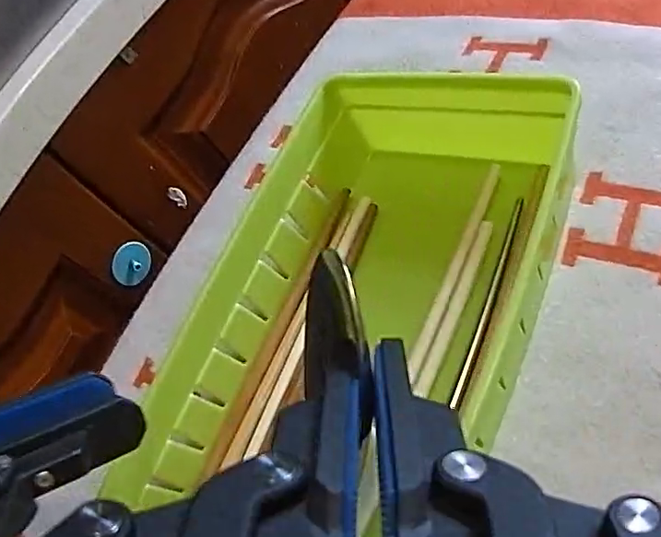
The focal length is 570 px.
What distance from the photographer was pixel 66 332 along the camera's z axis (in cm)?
41.2

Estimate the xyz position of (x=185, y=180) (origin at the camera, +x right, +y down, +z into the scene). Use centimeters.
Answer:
(-12.2, -7.3, 46.0)

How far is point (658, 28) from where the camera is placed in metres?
0.227

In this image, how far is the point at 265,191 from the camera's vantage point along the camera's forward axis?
0.747 feet

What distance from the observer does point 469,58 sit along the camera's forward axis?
0.276 meters

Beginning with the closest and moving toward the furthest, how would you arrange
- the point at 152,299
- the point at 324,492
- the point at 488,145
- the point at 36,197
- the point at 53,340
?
the point at 324,492, the point at 488,145, the point at 152,299, the point at 36,197, the point at 53,340

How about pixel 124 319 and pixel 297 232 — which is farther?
pixel 124 319

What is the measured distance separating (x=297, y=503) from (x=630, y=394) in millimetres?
132

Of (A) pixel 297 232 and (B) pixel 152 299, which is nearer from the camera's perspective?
(A) pixel 297 232

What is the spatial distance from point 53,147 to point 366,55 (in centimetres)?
22.7

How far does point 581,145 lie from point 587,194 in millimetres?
27

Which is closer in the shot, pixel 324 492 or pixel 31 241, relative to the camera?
pixel 324 492

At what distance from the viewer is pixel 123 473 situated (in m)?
0.191

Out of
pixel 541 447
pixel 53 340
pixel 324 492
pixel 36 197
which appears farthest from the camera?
pixel 53 340

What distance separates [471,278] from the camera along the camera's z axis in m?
0.212

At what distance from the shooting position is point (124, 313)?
0.450 meters

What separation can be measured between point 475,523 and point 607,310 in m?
0.134

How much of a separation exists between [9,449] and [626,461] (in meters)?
0.185

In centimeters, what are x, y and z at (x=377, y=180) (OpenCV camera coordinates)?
(2.2, -4.1, 26.1)

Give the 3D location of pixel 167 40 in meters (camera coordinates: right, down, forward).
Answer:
(-0.130, -0.175, 0.403)

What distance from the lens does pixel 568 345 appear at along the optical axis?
0.184 metres

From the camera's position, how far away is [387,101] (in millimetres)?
239

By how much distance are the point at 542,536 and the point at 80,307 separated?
41.6 centimetres
